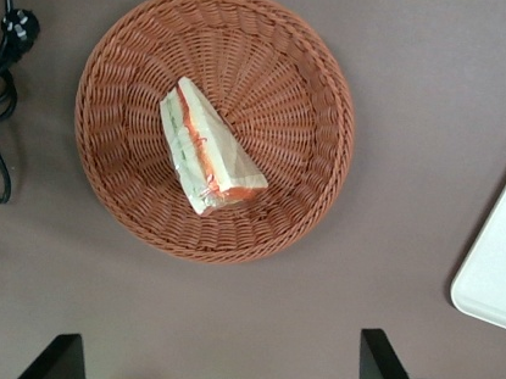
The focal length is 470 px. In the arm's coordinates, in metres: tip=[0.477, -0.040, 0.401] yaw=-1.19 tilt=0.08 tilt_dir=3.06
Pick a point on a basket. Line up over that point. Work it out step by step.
Basket: at (293, 66)
Spot straight below the gripper: (283, 146)
Error right in the image ≈ 0.012 m
Error up in the image ≈ 0.088 m
Image right, in the arm's axes = (cos(yaw), sin(yaw)) = (cos(-1.19), sin(-1.19)) = (0.372, -0.928)
Image up, in the arm's axes = (-sin(yaw), cos(yaw)) = (0.928, 0.372)
Move = error right * image right + error up * image up = 0.012 * (0.372, -0.928) + 0.088 * (0.928, 0.372) = (0.086, 0.022) m
Goal = tip + move = (0.477, -0.040) + (0.086, 0.022) = (0.563, -0.018) m
Length of the move = sqrt(0.086^2 + 0.022^2) = 0.089 m
Lined up before the move (within 0.02 m)? 0.089 >= 0.02, so no
